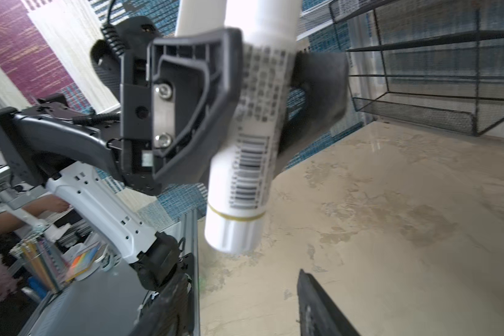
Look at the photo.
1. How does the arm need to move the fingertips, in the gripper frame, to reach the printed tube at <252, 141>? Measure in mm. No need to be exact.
Right: 4 millimetres, up: 66 millimetres and forward: 0 millimetres.
